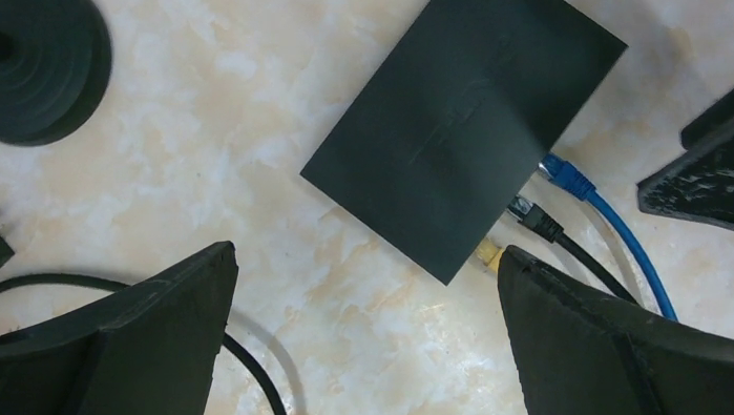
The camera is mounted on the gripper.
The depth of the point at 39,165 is 0.281 m.
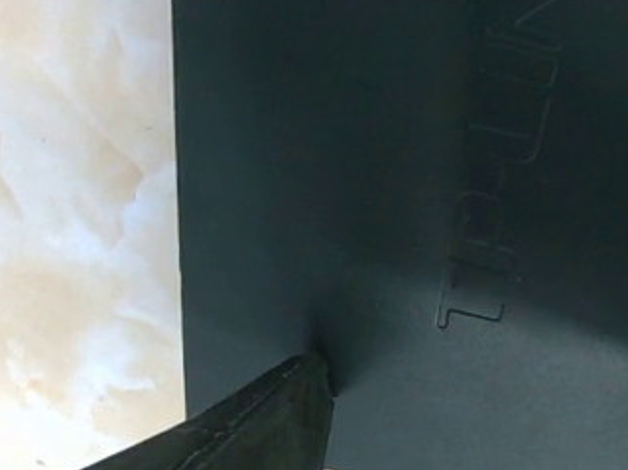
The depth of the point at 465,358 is 0.141 m.
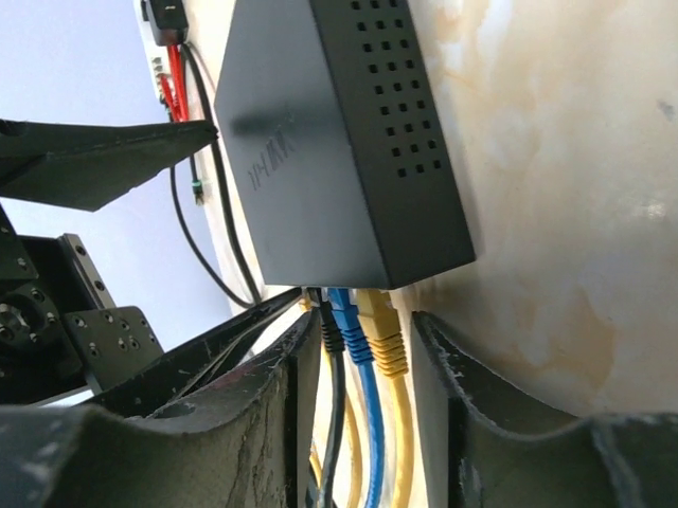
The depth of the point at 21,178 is 0.189 m.
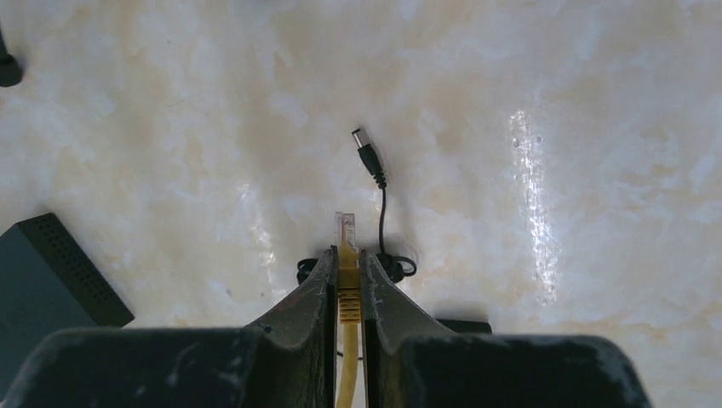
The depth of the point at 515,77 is 0.180 m.
